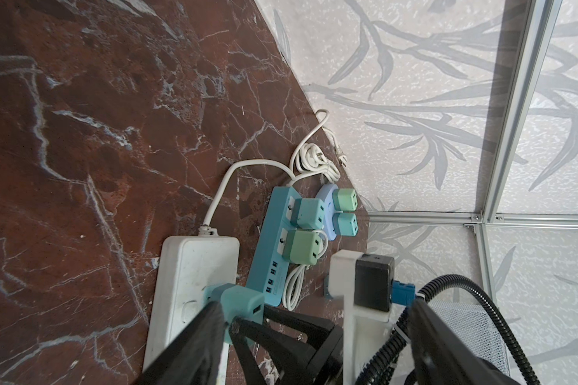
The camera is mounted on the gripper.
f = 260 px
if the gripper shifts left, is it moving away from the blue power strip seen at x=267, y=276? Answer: No.
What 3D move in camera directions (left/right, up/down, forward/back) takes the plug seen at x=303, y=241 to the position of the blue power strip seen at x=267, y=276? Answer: 1.8 in left, 1.4 in down, 1.2 in back.
